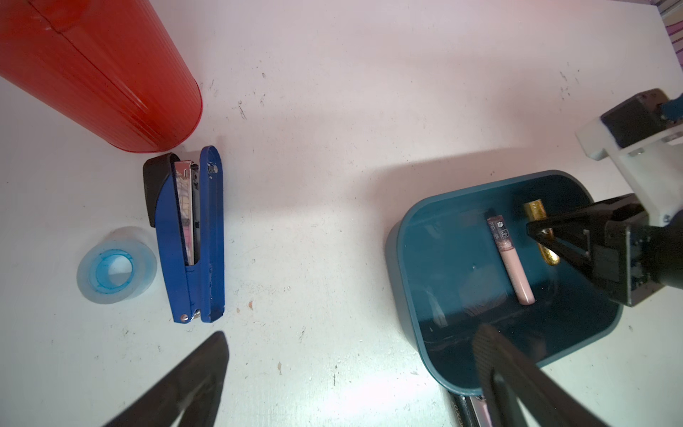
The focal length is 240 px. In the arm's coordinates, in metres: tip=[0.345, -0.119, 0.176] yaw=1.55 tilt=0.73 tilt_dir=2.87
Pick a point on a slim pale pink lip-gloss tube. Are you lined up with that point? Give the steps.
Slim pale pink lip-gloss tube: at (510, 258)
Spot straight below the gripper: (308, 299)
Error right in the picture ≈ 0.243 m
Error up in the picture ≈ 0.039 m
Picture right, in the arm's axes = (cos(yaw), sin(yaw)) = (cos(1.55), sin(1.55)) = (0.021, 1.000)
Picture up, in the arm's axes = (-sin(yaw), cos(yaw)) = (-1.000, 0.021)
Move = error right × picture right + error up × picture up = 0.243 × (0.021, 1.000) + 0.039 × (-1.000, 0.021) = (-0.034, 0.244) m
Goal = tip + move = (0.345, -0.119) + (-0.034, 0.244) = (0.311, 0.125) m
Length of the move = √((-0.034)² + 0.244²) = 0.246 m
Lined up (within 0.02 m)? 0.246 ≥ 0.02, so no
